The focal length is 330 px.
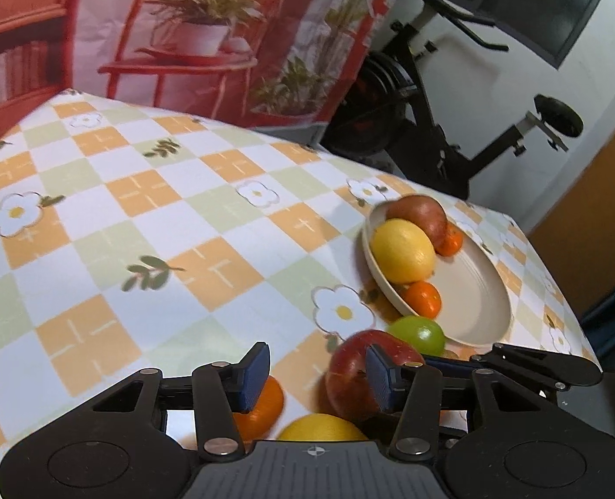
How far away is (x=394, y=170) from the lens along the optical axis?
1.469 meters

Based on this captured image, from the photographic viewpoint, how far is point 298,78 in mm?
994

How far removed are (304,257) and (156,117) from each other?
0.276 meters

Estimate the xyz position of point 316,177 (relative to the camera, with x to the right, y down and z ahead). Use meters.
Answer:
(0.010, -0.088, 0.392)

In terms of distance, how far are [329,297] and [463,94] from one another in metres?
1.406

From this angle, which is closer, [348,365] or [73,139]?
[348,365]

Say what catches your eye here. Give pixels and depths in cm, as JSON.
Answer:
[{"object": "lemon", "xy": [321, 428], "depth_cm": 14.1}, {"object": "checked flower-print cloth", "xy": [149, 223], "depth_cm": 24.6}, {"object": "exercise bike", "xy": [419, 108], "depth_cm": 116.1}]

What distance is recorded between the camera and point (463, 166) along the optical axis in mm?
1136

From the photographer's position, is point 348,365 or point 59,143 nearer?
point 348,365

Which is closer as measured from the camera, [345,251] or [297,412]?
[297,412]

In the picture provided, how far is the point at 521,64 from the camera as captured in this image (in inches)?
39.77

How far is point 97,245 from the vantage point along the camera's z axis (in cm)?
21.1

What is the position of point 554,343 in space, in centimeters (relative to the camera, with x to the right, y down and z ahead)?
(34.8, 12.6, 34.8)

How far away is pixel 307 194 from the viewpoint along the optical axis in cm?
35.8

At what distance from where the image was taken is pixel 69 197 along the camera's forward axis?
22.9cm

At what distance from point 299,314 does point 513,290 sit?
13.27 inches

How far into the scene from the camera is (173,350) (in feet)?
0.607

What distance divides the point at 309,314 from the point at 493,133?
4.560 feet
